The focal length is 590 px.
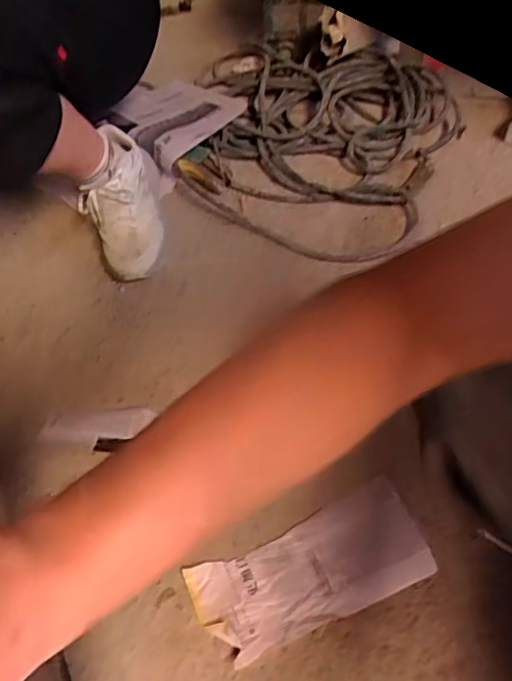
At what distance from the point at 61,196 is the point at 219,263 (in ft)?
0.996

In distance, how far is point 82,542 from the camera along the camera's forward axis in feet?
0.763

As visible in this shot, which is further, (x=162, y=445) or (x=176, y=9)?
(x=176, y=9)

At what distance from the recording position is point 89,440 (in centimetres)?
80.3

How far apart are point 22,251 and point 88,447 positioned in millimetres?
385

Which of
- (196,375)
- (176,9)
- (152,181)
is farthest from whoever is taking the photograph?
(176,9)

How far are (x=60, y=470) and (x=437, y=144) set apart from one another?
873mm

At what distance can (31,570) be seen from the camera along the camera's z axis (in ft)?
0.717

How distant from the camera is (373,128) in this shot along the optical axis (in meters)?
1.113

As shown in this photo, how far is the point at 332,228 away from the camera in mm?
999

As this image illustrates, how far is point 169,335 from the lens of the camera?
0.896m

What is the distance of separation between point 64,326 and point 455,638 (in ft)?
2.228

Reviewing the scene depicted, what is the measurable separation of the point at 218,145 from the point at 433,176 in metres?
0.391

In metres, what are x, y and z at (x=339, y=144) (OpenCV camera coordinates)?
(0.157, -0.366, 1.099)

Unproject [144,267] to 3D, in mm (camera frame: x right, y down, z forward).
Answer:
(-179, -117, 948)

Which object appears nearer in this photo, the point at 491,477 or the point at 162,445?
the point at 162,445

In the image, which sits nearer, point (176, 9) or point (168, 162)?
point (168, 162)

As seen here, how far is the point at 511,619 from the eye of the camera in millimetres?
624

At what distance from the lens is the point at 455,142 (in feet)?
3.623

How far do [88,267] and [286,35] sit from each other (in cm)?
61.7

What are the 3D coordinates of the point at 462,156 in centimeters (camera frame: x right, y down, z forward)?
(38.6, -34.4, 109.8)

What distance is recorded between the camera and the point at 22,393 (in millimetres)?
841

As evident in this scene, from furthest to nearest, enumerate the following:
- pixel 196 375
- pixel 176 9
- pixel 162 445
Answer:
pixel 176 9, pixel 196 375, pixel 162 445
